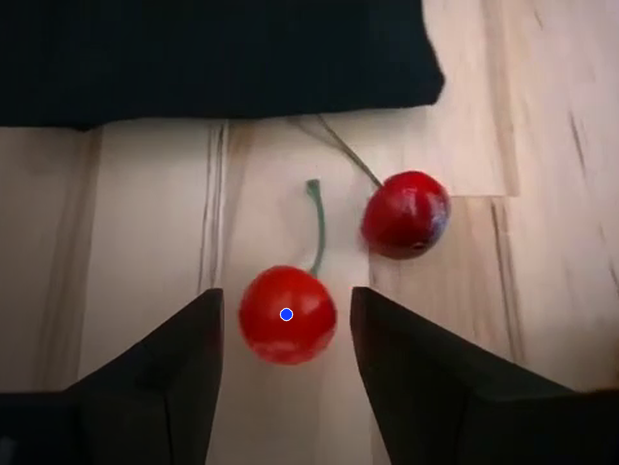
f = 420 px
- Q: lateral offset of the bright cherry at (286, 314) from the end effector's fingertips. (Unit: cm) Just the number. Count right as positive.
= -0.2
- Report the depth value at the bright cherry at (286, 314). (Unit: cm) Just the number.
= 10.2
